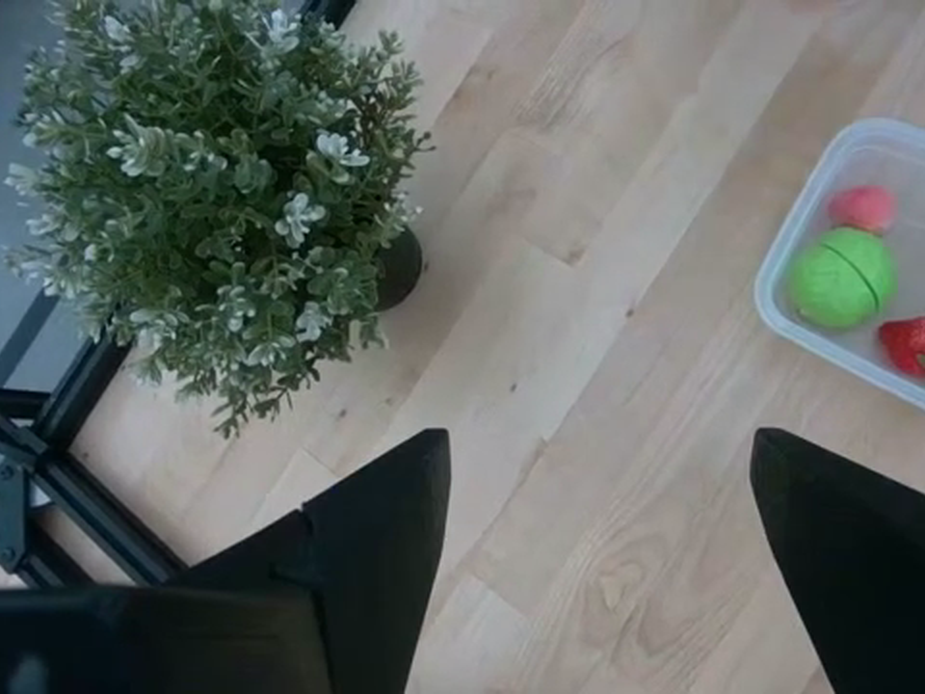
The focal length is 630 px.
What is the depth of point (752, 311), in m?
0.361
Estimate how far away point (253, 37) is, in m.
0.238
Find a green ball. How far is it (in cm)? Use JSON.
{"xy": [841, 272], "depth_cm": 31.8}
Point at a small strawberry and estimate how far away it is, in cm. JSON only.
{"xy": [922, 346], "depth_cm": 31.5}
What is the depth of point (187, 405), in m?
0.440
